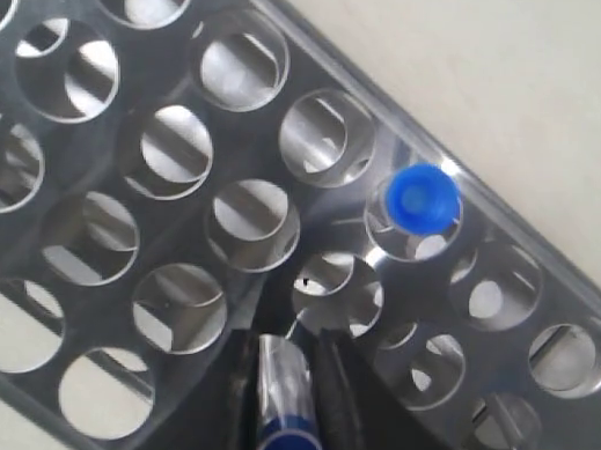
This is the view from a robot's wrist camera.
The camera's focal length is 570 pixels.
Query: Would the surface at (x=528, y=6) be farther from the viewpoint than the surface at (x=35, y=368)? True or false?
Result: true
Query: distance camera the surface at (x=192, y=94)
Report lengths in millimetres. Tell me briefly.
Result: 123 millimeters from the camera.
Query: How far apart, point to point, are the surface at (x=192, y=94) and the surface at (x=35, y=368) in millimetres? Tell me briefly.
Result: Around 72 millimeters, point to point.
Query: Distance, the surface at (x=528, y=6) to the surface at (x=86, y=351) in millimetres? Answer in a sentence.
Result: I'd say 190 millimeters.
